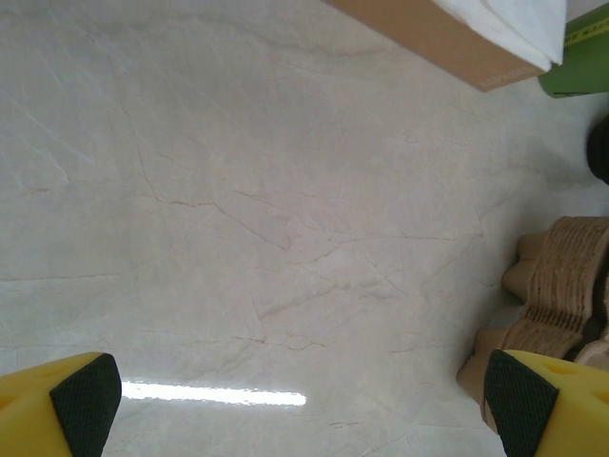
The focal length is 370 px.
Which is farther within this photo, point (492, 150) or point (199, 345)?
point (492, 150)

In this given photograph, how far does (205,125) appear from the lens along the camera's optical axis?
238 millimetres

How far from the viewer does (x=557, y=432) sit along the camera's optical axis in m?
0.069

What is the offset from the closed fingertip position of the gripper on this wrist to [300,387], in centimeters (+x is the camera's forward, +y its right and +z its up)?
(18.7, 0.0, -8.3)

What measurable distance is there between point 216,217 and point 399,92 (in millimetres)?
182

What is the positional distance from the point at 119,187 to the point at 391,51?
0.231m

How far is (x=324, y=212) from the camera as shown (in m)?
0.281

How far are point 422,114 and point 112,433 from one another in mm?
325

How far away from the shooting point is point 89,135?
0.209 metres

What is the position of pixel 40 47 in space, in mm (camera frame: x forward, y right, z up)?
(197, -138, 97)

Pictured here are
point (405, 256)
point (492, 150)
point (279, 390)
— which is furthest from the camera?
point (492, 150)

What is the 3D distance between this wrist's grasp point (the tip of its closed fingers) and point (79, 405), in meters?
0.049

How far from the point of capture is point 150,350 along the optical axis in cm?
23.1

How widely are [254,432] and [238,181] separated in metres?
0.178

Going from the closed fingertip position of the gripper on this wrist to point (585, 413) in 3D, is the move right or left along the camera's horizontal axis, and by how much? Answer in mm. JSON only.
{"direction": "right", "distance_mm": 47}

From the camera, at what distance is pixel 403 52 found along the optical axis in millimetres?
306

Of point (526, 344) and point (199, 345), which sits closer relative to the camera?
point (199, 345)

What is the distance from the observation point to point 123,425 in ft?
0.741

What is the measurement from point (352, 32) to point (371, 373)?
0.272m

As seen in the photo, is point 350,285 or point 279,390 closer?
point 279,390

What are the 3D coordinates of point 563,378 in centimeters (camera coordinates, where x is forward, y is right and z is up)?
(7.3, 5.2, -2.9)

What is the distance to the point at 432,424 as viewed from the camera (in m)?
0.346

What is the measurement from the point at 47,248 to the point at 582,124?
537mm

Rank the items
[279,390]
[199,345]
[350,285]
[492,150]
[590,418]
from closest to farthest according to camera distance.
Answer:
[590,418], [199,345], [279,390], [350,285], [492,150]

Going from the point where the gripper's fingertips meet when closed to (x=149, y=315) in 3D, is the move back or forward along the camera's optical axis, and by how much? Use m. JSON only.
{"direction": "forward", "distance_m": 0.136}

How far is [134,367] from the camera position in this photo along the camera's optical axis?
22.7cm

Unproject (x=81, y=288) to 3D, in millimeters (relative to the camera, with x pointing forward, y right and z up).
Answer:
(212, -124, -33)
